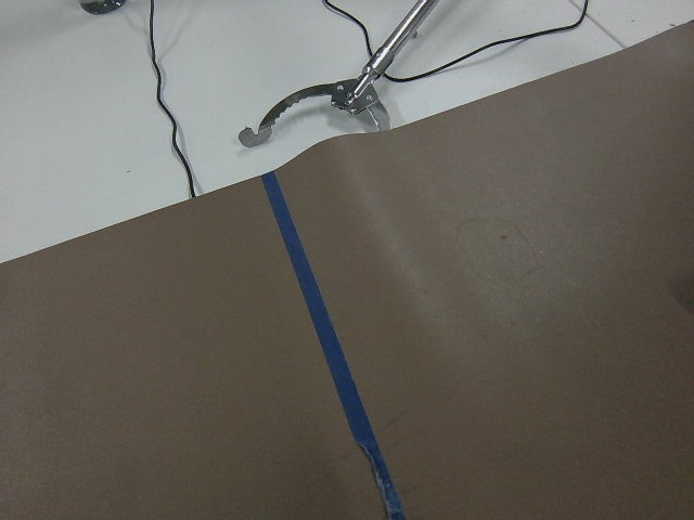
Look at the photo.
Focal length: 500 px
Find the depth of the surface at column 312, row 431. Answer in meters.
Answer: 0.259 m.
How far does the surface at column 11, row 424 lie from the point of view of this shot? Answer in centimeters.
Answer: 28.3 cm.
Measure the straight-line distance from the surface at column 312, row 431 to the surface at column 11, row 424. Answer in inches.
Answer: 6.8 in.
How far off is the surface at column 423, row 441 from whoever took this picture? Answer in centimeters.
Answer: 24.9 cm.
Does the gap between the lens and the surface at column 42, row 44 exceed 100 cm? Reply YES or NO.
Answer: NO.
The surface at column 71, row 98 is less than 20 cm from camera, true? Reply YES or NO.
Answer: NO.
